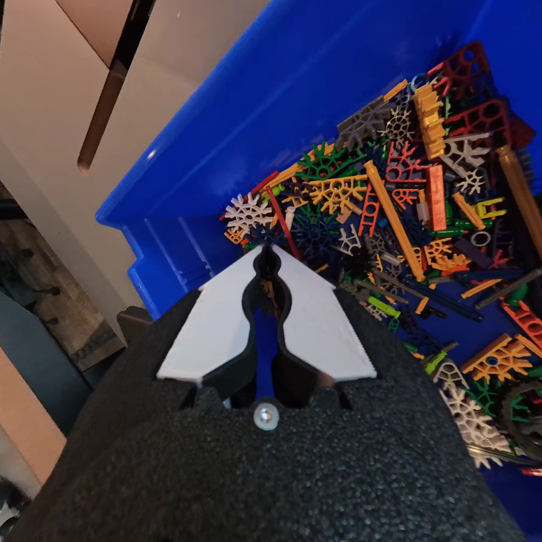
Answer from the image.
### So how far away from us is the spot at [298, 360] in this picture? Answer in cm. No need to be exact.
about 7 cm

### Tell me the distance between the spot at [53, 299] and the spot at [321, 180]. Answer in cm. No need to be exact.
about 262 cm

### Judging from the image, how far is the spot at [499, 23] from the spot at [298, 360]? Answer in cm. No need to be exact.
about 17 cm

